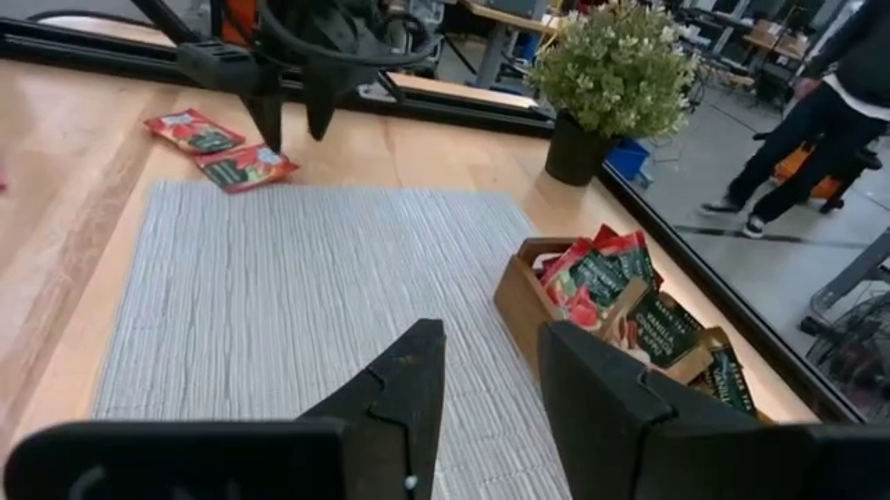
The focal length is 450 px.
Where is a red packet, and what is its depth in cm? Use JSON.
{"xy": [245, 167], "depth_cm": 42.7}
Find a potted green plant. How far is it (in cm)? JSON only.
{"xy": [613, 75], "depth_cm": 47.9}
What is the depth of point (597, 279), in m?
0.31
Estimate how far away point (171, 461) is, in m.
0.04
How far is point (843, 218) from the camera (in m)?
3.17
